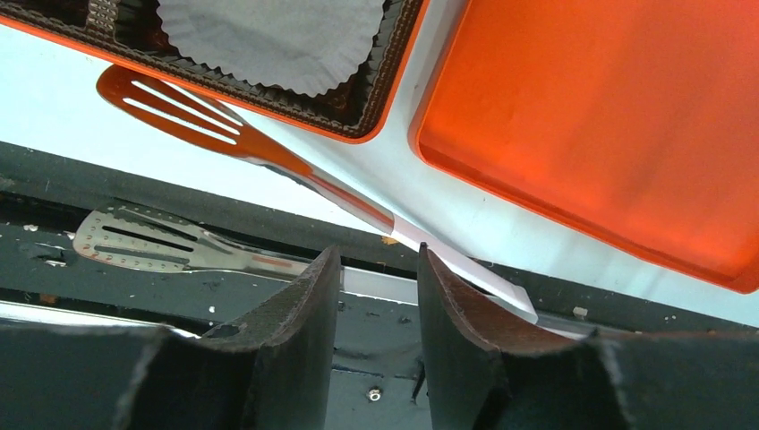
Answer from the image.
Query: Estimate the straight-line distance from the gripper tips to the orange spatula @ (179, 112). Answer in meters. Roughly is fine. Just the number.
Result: 0.12
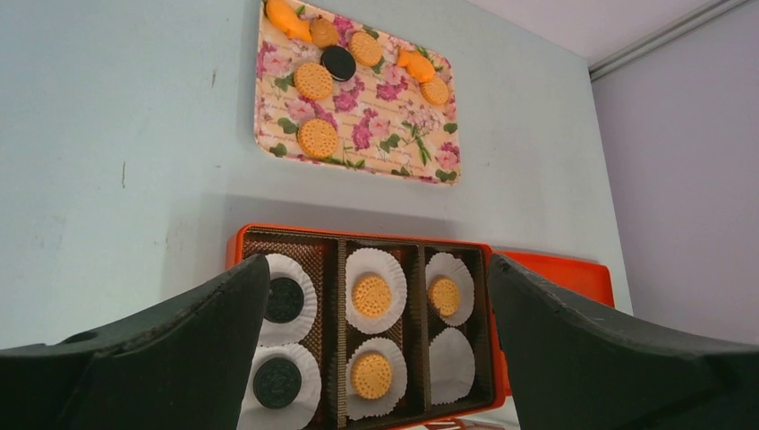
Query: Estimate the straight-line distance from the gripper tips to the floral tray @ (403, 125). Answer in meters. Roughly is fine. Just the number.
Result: 0.42
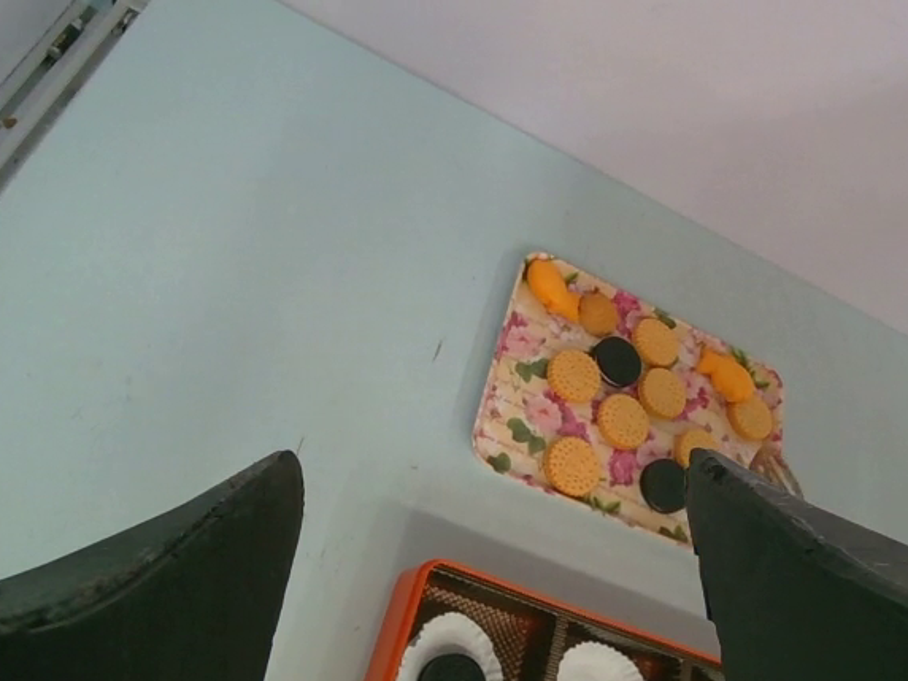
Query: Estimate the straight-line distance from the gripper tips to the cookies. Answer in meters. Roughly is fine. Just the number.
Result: 0.45
